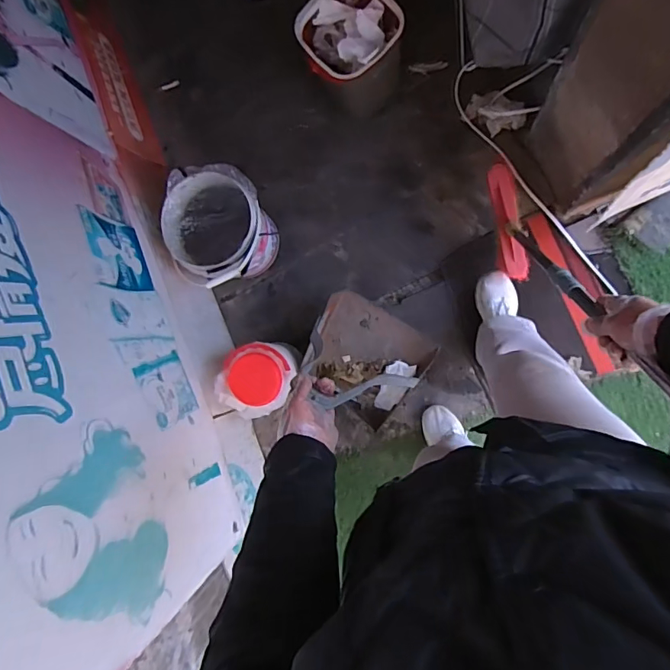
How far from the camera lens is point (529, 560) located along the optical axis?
0.684 feet

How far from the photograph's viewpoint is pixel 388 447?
1332 millimetres

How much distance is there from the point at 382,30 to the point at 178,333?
0.894 metres

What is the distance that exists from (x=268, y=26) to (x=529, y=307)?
1.122 meters

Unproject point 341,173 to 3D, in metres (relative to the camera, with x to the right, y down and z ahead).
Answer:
(0.019, -0.474, 1.382)

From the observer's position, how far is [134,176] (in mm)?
1241

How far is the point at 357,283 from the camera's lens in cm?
135.2

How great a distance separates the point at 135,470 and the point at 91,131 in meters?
0.808

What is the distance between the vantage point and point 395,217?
4.423ft

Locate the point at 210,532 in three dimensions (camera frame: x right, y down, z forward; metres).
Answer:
(-0.258, 0.410, 0.979)

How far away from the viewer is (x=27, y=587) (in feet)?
1.899

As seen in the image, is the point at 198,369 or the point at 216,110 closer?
the point at 198,369

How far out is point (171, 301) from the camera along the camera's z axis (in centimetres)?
114.6

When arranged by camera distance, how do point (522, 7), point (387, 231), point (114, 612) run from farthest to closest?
point (387, 231), point (522, 7), point (114, 612)

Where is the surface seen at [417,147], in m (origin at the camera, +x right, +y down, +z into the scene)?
(0.235, -0.532, 1.336)

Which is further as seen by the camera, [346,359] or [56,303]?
[346,359]

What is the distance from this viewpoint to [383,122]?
1356 mm

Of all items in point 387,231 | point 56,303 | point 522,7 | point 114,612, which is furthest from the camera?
point 387,231

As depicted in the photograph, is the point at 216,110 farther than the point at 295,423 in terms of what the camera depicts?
Yes

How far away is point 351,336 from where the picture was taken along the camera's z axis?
1230 millimetres

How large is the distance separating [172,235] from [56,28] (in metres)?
0.550

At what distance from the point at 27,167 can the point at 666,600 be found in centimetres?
104.0

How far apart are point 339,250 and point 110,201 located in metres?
0.602
